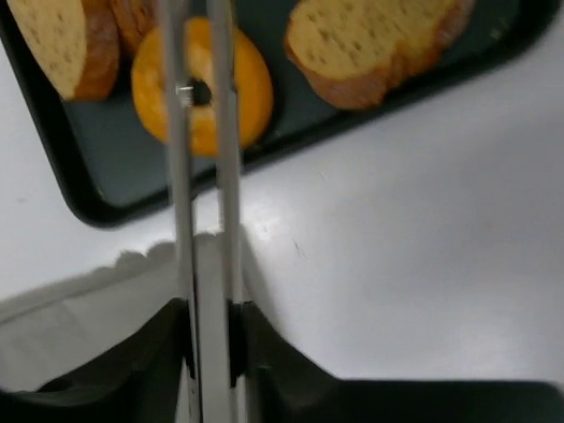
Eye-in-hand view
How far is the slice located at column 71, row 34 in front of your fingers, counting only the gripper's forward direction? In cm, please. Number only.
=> 21.0
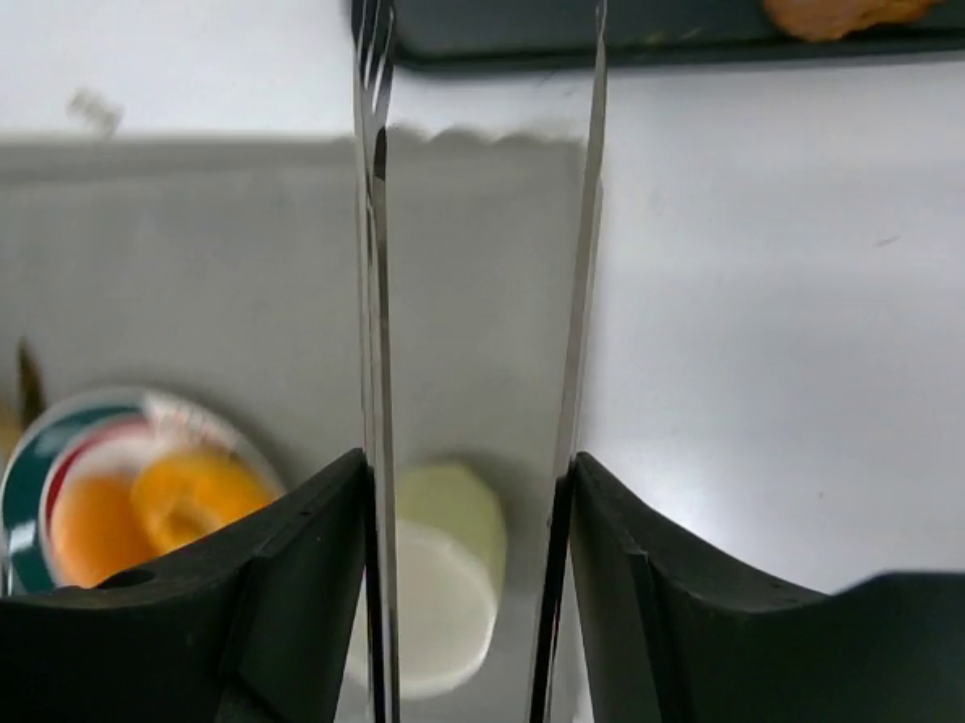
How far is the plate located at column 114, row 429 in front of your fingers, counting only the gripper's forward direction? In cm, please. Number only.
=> 14.3
